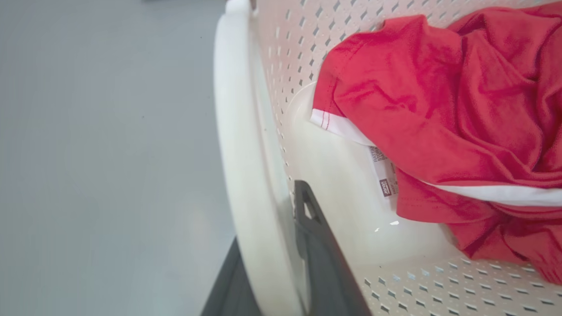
Q: Depth ordering question: point [530, 109] in front of point [46, 306] relative to the camera? (yes/no)
A: Yes
Q: For the log: distance between point [346, 3] and point [559, 125]?
A: My estimate is 16.7 cm.
Q: How far away from the viewer does point [346, 3] sit?
A: Looks like 16.4 cm.
